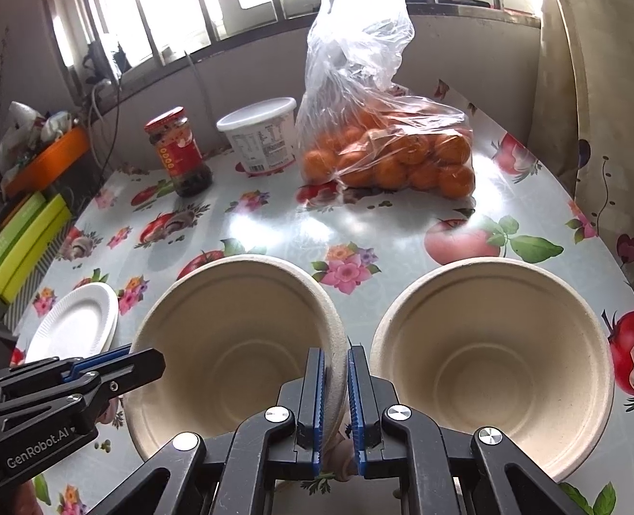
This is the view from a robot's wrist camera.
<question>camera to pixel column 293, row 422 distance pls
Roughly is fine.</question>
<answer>75mm.</answer>
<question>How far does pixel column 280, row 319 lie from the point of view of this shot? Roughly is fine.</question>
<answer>172mm.</answer>
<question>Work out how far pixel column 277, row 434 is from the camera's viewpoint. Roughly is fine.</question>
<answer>70mm.</answer>
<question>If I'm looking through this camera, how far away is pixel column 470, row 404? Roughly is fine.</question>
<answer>139mm.</answer>
